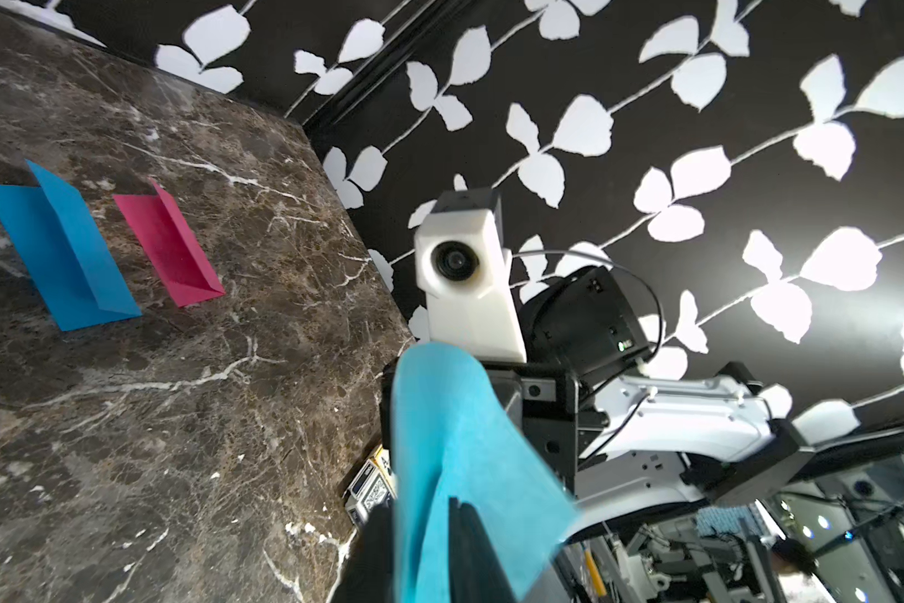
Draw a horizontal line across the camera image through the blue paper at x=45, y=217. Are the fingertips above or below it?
Below.
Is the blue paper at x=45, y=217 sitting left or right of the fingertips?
Left.
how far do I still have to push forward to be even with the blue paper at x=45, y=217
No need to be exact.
Around 0.24 meters.
